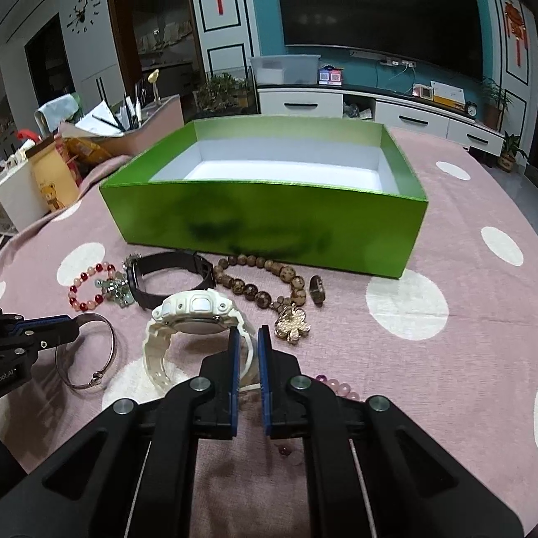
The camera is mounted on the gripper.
- In the real world, how wide is the gold flower brooch at (291, 323) (cm)? Answer in JSON.
- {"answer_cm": 2.2}
- Need depth of the gold flower brooch at (291, 323) from the camera. Report lengths in cm. Answer in JSON.
- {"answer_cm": 15.6}
- checking depth order, the white watch at (192, 315) or the open green box at (267, 219) nearer the camera? Answer in JSON.
- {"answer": "white watch"}
